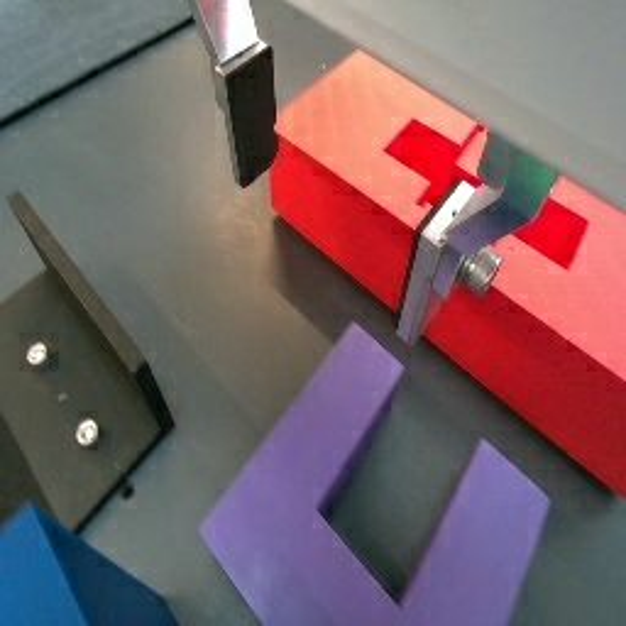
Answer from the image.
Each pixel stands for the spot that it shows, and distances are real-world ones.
d(point x=64, y=392, point x=348, y=495): 150 millimeters
more distant: point x=108, y=409 or point x=336, y=79: point x=336, y=79
distance between point x=306, y=360 and point x=64, y=478: 125 millimeters
point x=348, y=495 distance to camera: 181 millimeters
point x=64, y=478 camera depth: 176 millimeters
point x=89, y=311 camera distance: 167 millimeters
point x=306, y=360 depth: 214 millimeters
